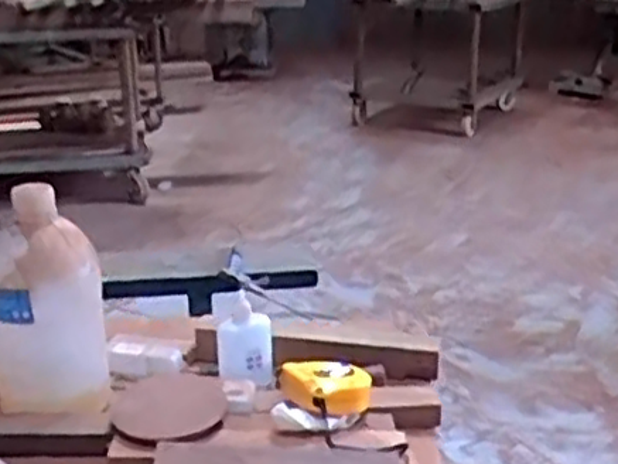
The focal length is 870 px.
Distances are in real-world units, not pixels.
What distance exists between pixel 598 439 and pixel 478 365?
362mm

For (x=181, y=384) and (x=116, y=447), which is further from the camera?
(x=181, y=384)

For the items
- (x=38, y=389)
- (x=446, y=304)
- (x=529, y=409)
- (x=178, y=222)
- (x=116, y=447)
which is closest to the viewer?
(x=116, y=447)

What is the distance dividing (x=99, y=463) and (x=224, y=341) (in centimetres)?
15.5

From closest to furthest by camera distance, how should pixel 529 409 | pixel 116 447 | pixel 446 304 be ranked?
pixel 116 447 → pixel 529 409 → pixel 446 304

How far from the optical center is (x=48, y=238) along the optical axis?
714 mm

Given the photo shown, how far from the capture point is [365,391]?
2.396 ft

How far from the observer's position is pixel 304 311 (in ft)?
7.836

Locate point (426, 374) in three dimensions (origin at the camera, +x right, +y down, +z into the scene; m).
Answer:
(0.111, 0.134, 0.823)

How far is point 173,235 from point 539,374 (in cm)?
119.5

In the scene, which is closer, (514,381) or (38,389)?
(38,389)

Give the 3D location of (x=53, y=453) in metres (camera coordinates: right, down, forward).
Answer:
(-0.208, 0.180, 0.715)

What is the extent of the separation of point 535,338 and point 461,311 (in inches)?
9.90

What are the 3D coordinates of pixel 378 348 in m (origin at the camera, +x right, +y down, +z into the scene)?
(0.066, 0.110, 0.826)

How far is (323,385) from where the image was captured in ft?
2.342

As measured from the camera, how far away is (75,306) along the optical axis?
74.6 centimetres

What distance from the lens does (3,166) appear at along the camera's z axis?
273.5cm

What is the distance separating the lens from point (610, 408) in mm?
2001

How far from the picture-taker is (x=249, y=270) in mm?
1566

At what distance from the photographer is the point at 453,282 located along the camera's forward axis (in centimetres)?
272.0

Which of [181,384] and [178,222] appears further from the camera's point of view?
[178,222]

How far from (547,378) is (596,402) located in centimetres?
14.8

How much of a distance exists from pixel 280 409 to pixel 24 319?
22.1 centimetres
